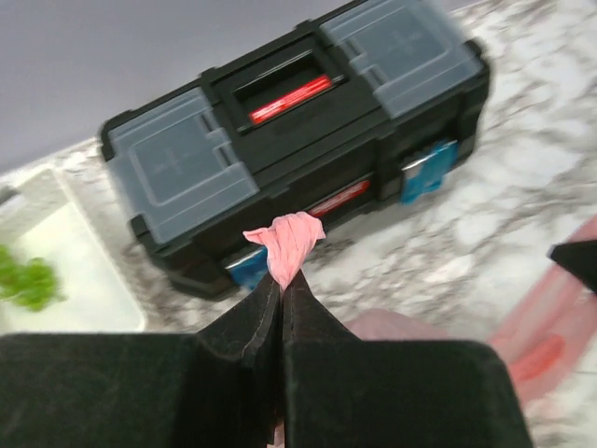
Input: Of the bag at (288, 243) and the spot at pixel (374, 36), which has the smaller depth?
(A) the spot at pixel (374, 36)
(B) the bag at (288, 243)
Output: (B) the bag at (288, 243)
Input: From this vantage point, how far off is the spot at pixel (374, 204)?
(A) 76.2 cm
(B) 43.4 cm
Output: (B) 43.4 cm
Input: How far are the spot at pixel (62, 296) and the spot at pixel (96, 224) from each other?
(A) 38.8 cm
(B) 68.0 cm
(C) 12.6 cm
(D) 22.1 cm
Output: (C) 12.6 cm
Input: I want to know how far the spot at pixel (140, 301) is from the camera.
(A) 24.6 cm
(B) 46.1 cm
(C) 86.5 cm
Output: (B) 46.1 cm
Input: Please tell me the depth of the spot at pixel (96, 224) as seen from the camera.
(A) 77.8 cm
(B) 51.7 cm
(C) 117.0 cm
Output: (B) 51.7 cm
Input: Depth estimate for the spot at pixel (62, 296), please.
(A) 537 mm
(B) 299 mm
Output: (A) 537 mm
